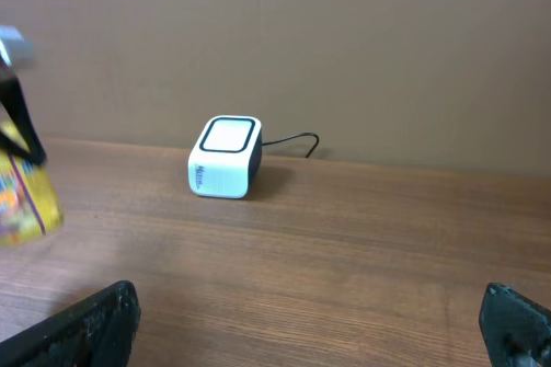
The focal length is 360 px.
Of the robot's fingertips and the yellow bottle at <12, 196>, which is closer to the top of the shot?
the yellow bottle at <12, 196>
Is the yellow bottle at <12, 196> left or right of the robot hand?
left
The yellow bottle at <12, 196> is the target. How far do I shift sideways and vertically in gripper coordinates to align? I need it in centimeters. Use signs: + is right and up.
[-25.6, -7.6]
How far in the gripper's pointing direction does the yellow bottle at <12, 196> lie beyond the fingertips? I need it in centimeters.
19.1
